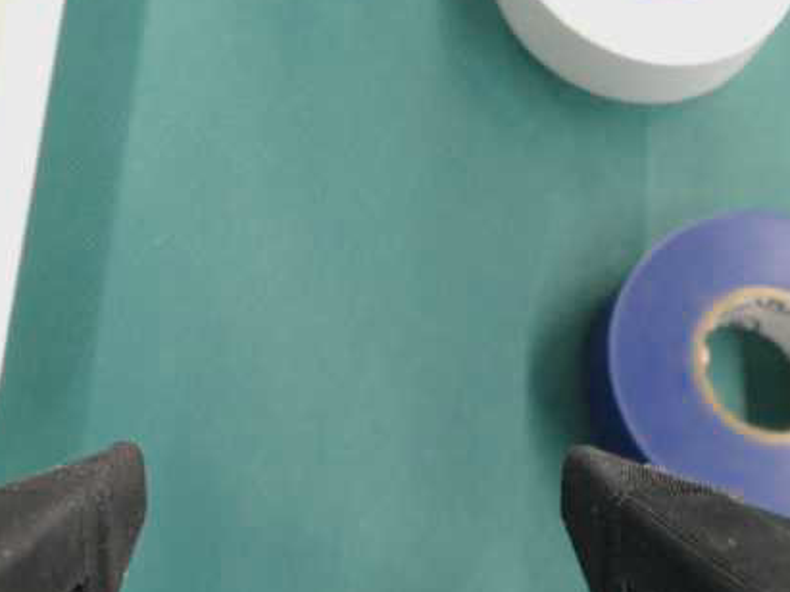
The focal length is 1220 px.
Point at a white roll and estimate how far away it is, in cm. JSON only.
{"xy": [641, 39], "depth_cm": 28.9}
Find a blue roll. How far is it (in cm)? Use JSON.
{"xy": [773, 275], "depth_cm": 27.6}
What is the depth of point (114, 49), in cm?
29.3
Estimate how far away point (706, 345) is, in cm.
28.9
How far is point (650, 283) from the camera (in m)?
0.27
